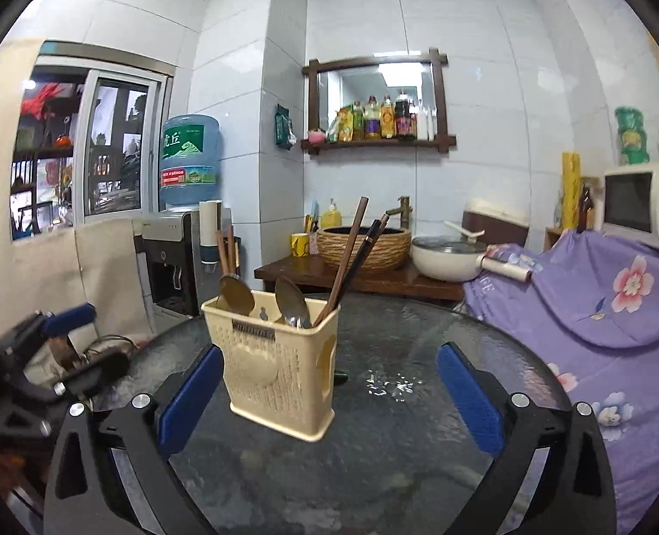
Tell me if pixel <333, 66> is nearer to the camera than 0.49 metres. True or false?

False.

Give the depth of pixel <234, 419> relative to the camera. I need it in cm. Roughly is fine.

29 centimetres.

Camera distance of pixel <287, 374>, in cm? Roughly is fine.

24 centimetres.

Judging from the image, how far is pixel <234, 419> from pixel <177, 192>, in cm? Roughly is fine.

94 centimetres.

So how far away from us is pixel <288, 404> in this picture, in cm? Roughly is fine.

26 centimetres.

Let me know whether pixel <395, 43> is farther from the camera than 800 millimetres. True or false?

True.

